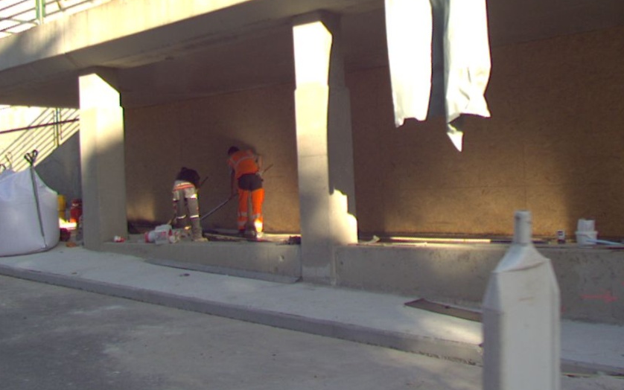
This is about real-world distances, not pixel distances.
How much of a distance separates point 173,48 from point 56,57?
2.04 metres

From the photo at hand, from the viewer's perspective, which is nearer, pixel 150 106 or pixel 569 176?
pixel 569 176

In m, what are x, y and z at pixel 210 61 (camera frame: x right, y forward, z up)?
(-1.50, 10.84, 1.92)

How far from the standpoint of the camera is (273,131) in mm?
13595

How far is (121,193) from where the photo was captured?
415 inches

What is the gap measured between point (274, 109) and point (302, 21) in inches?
231

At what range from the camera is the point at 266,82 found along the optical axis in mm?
12982

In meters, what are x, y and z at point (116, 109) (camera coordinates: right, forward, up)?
(-2.78, 10.53, 1.20)

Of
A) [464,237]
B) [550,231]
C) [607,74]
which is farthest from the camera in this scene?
[464,237]

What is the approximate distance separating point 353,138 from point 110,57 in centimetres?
376

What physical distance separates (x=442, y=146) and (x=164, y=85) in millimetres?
4863

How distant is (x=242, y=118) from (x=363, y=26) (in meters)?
5.51

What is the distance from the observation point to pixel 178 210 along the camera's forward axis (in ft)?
42.0

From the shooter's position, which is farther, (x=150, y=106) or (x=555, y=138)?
(x=150, y=106)

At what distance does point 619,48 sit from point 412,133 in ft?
10.9

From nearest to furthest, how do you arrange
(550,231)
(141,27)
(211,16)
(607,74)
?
(211,16), (141,27), (607,74), (550,231)

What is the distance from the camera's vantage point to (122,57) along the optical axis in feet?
31.6

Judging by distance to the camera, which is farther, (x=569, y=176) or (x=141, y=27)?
(x=569, y=176)

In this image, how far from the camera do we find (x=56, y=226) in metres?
10.9

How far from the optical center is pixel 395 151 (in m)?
11.8

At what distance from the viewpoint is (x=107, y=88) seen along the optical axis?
10.4 meters

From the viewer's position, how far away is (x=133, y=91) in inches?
523

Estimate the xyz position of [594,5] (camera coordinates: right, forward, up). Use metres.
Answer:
(3.24, 8.33, 2.10)
